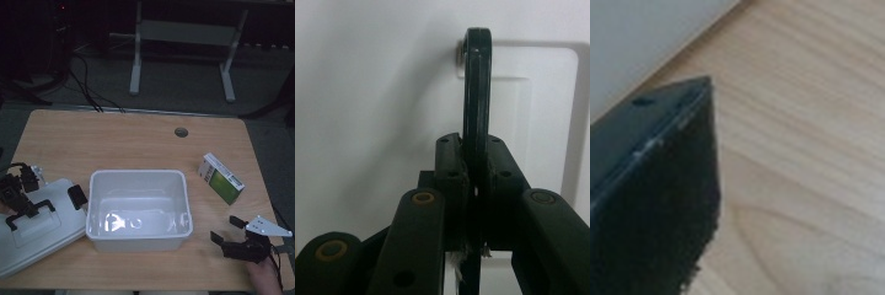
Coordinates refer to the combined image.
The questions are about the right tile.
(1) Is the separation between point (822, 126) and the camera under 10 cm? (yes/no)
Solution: No.
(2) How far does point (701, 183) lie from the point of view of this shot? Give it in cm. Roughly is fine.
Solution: 9 cm.
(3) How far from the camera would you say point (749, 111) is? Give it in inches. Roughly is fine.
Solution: 7 in.
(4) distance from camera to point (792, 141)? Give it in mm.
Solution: 164 mm.
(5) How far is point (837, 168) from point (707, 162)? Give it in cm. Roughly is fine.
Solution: 6 cm.
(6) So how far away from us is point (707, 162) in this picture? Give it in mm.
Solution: 97 mm.
